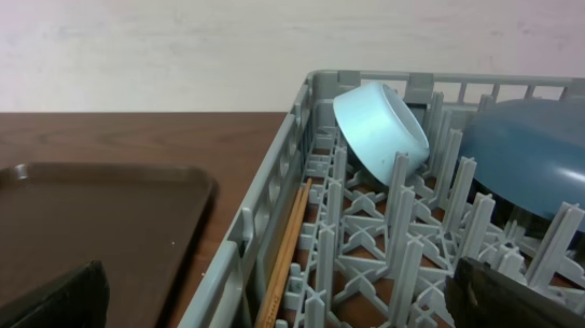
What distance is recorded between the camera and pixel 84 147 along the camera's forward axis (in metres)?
0.519

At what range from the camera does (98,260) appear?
32.1 centimetres

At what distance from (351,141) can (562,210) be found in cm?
16.7

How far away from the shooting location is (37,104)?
633mm

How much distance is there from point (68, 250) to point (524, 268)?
41.5 centimetres

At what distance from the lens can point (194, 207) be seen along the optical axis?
0.391 m

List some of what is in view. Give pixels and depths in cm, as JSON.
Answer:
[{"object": "chopstick", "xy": [281, 266], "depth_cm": 28.7}]

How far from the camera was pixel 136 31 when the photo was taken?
559mm

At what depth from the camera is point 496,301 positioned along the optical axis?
7.8 centimetres

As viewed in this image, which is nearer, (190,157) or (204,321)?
(204,321)

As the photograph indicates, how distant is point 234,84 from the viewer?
0.595m

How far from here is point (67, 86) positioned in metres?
0.613

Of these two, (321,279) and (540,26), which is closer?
(321,279)

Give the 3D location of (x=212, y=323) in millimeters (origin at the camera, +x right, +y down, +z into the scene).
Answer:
(-41, 81, 175)

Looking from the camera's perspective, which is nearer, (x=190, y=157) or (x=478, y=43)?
(x=190, y=157)

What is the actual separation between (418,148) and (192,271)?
24.3cm

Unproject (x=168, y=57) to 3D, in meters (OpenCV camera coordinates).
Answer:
(-0.210, -0.180, 0.577)

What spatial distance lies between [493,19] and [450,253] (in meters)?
0.392
